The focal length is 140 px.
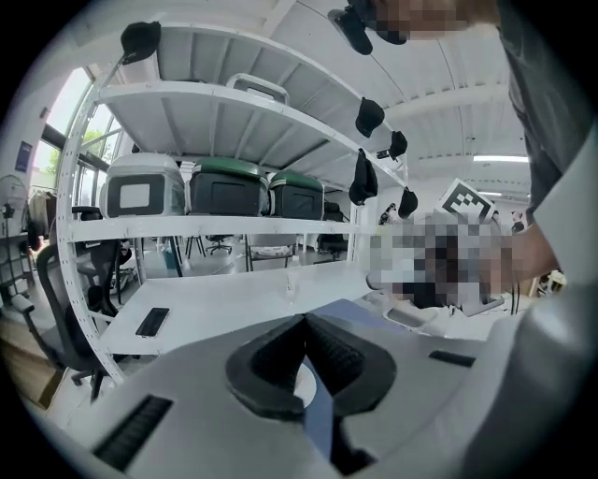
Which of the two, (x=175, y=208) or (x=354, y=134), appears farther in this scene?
(x=354, y=134)

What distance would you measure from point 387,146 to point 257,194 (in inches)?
52.60

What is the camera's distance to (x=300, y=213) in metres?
0.66

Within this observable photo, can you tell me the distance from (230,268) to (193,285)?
164.2 centimetres

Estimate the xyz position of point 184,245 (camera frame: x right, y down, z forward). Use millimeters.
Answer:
(-2771, 51, 2818)

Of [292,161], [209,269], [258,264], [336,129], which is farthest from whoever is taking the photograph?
[209,269]

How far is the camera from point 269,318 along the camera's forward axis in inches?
20.02

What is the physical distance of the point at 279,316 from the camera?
525 mm

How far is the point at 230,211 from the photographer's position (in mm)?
472

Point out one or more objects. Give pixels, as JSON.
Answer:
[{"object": "phone", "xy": [151, 321]}]

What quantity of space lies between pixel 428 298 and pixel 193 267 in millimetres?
2765

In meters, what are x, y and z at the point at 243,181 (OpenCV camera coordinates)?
(-0.212, -0.231, 0.476)

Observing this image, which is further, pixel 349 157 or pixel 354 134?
pixel 354 134

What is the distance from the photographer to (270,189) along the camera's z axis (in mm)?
621

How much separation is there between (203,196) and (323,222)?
45.2 cm

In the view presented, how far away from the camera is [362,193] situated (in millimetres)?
610

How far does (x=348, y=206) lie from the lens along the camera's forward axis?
3.85 meters

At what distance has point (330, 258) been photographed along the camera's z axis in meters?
2.23
